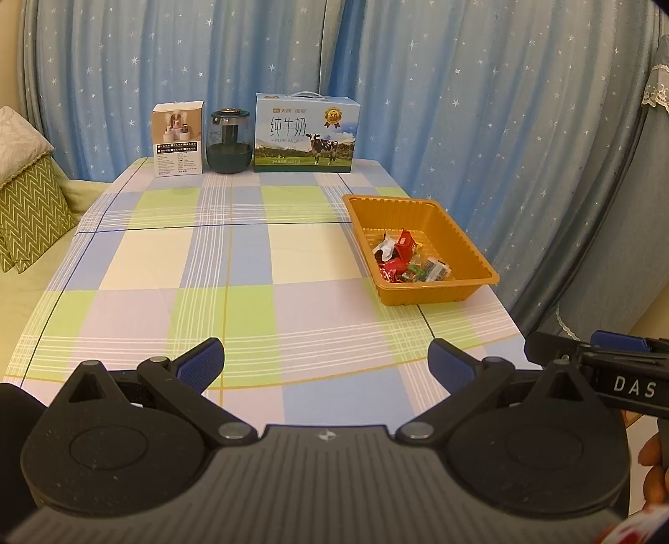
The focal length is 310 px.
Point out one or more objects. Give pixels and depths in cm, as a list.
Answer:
- table (167, 268): 47.1 cm

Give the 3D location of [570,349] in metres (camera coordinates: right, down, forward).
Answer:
(0.131, 0.045, 0.126)

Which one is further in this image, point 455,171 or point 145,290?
point 455,171

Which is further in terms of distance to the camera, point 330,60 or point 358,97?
point 358,97

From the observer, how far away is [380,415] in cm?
32.7

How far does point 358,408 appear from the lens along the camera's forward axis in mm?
332

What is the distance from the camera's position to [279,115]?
724 millimetres

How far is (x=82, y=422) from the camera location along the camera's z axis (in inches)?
1.96

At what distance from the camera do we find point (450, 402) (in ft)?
0.228

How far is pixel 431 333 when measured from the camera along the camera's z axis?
1.425 ft

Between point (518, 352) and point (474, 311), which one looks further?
point (474, 311)

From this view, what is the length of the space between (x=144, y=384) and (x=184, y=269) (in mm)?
435

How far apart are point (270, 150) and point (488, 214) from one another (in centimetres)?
92.6

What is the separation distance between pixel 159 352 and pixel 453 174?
104.8cm

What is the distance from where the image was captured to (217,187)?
2.332ft

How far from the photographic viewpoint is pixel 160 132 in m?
0.662

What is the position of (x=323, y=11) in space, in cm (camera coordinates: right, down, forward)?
(-0.9, -74.5, 69.6)

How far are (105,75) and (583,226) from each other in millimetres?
2130
